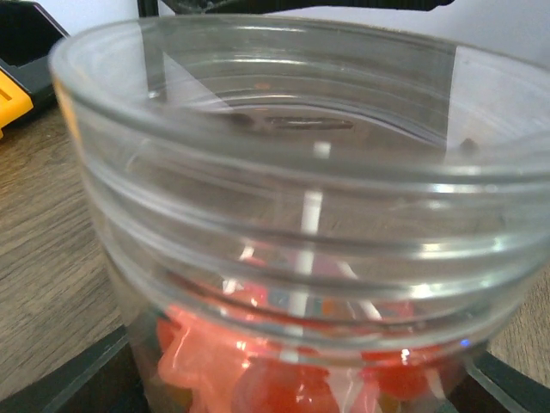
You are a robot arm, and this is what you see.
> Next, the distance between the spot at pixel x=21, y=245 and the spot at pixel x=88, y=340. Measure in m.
Around 0.076 meters.
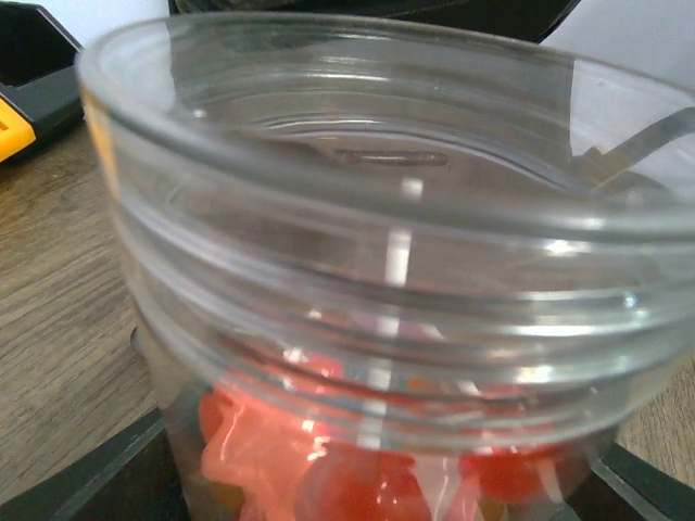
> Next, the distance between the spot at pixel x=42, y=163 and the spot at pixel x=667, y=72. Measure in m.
Around 0.605 meters.
